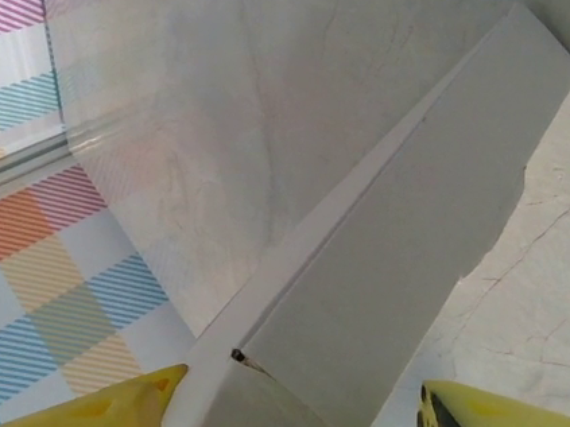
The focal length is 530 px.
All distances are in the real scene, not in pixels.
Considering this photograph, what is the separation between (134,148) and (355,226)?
1.491ft

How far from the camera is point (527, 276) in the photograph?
0.678 ft

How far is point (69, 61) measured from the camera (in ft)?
1.82

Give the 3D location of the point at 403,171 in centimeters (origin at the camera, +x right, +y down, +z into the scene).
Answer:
(2.6, -0.9, 11.6)

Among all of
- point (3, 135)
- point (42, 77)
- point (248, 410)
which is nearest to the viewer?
point (248, 410)

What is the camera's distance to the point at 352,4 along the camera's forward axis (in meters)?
0.21

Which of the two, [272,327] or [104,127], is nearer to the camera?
[272,327]

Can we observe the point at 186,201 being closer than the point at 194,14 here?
No

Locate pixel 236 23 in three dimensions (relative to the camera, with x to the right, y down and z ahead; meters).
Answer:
(-0.026, -0.101, 0.280)

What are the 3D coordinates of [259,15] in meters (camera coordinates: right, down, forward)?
(-0.013, -0.098, 0.260)

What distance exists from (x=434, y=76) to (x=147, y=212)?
45.3cm

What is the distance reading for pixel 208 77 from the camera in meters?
0.33

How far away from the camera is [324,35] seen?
231mm

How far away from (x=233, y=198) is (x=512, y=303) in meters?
0.22

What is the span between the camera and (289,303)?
97 mm

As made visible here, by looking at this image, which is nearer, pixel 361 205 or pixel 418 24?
pixel 361 205

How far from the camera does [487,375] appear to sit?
10.08 inches

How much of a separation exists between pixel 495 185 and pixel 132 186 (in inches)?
20.56

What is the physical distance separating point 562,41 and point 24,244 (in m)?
0.76

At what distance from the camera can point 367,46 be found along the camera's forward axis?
21.5cm

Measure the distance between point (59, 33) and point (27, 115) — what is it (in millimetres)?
218

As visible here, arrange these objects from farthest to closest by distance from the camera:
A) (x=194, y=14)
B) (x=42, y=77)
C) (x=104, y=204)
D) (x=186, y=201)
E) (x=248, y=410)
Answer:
1. (x=104, y=204)
2. (x=42, y=77)
3. (x=186, y=201)
4. (x=194, y=14)
5. (x=248, y=410)

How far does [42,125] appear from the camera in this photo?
752 millimetres
